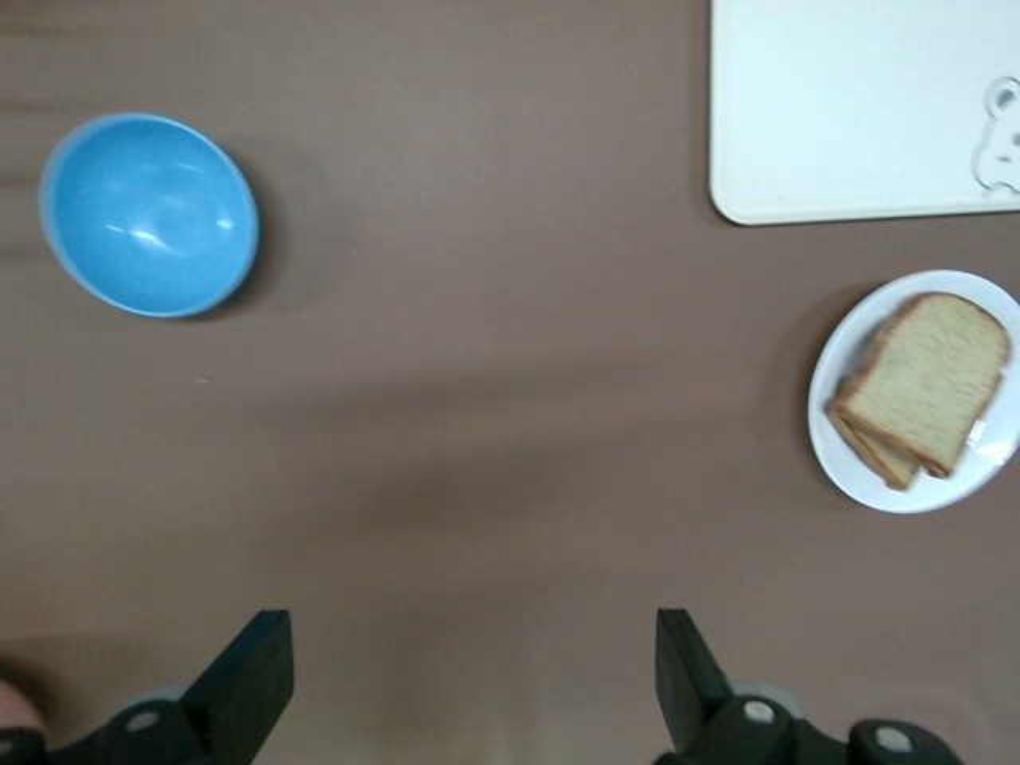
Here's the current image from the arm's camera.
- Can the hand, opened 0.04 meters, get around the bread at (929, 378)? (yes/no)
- No
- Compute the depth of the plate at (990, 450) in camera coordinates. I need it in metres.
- It's 0.585 meters away.
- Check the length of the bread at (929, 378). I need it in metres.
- That's around 0.161 meters.
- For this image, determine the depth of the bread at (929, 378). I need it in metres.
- About 0.518 meters from the camera.
